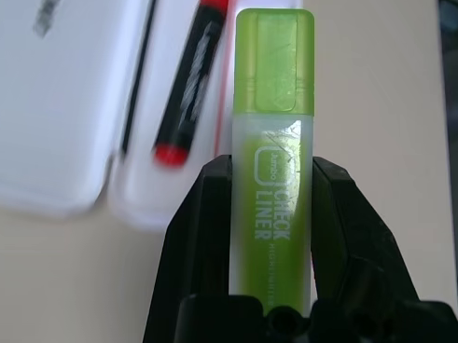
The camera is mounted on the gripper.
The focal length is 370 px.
**Edge to edge, how wide is the lid at (275, 37)? (in centimeters)**
approximately 2.4 cm

